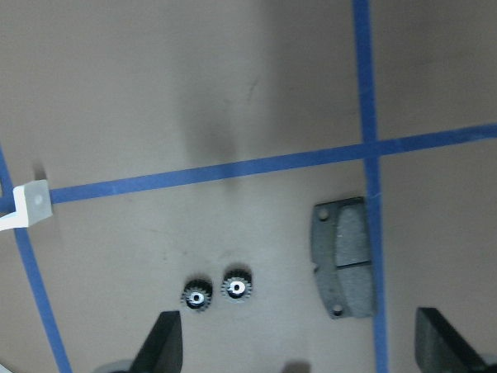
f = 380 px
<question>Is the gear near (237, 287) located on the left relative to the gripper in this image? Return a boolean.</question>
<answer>true</answer>
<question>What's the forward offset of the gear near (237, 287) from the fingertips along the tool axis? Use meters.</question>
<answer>Roughly 0.106 meters.</answer>
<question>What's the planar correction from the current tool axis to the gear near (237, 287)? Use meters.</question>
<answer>Left by 0.034 meters / down by 0.031 meters.</answer>
